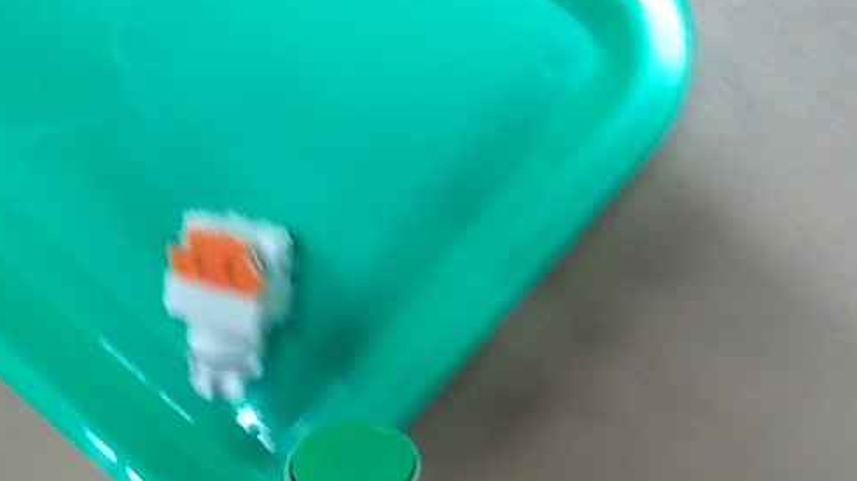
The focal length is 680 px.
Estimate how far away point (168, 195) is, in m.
0.265
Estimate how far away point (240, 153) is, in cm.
25.1
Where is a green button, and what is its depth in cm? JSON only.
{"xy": [355, 464], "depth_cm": 13.6}
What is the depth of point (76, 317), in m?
0.298
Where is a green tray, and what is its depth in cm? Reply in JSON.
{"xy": [410, 58], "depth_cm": 22.3}
